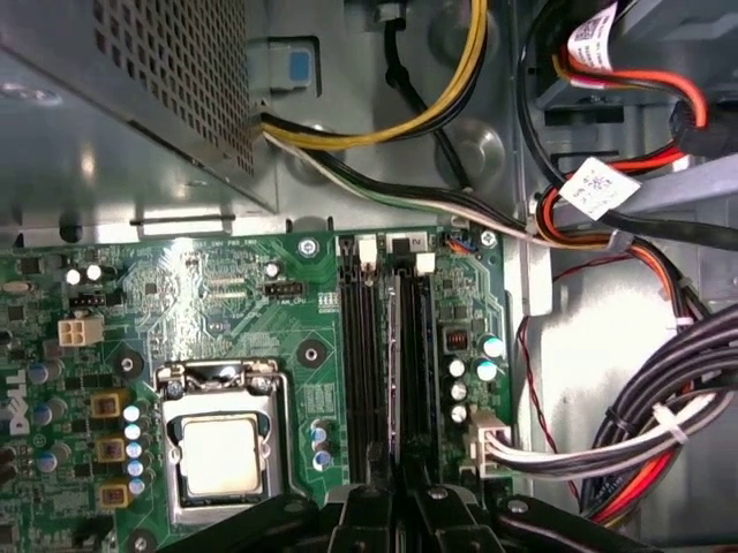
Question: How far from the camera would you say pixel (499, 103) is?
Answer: 19.6 centimeters

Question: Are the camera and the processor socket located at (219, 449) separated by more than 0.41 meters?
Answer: no

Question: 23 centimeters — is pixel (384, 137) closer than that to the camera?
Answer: yes

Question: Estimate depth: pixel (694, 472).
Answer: 20.9 centimeters

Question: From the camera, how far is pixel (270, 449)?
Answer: 18.3 centimeters

